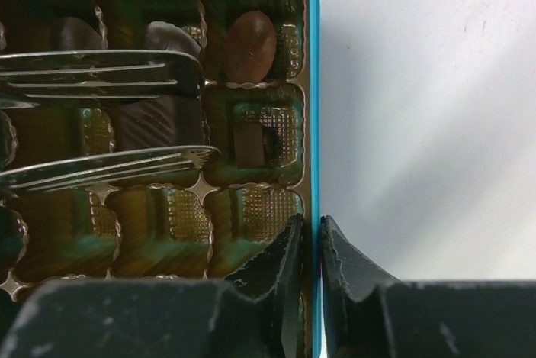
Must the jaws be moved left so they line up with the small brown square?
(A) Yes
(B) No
A
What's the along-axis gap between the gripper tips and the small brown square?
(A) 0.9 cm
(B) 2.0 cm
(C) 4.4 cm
C
